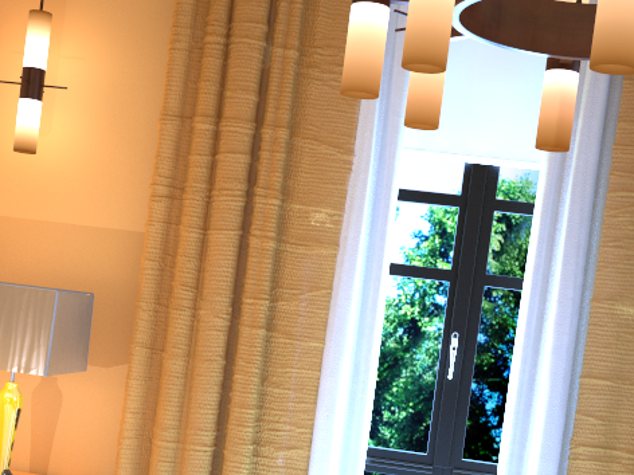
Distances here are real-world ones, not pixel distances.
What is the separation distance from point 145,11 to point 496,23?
2149 millimetres

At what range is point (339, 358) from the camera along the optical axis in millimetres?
4402

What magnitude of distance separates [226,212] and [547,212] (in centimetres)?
118

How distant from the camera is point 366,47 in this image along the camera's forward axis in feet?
8.82

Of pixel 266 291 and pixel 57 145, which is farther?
pixel 57 145

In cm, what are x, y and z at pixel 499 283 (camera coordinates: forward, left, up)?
(479, -72, -19)

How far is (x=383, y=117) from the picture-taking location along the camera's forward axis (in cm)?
454

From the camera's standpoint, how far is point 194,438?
14.3 feet

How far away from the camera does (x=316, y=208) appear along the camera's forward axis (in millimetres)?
4460

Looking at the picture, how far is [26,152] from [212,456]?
4.49 feet

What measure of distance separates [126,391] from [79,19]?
1.49 metres

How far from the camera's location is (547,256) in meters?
4.45

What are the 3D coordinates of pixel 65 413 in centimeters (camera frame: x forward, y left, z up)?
(464, 100, -70)

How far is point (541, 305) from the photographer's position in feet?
14.6

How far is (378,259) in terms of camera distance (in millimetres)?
4493

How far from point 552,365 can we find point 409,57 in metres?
2.26

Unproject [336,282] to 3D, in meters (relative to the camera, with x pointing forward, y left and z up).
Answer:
(4.44, -0.07, -0.17)

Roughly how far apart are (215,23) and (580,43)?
6.04ft

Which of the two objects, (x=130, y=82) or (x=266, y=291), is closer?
(x=266, y=291)

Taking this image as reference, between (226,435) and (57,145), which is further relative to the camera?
(57,145)

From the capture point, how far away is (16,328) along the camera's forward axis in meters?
3.97
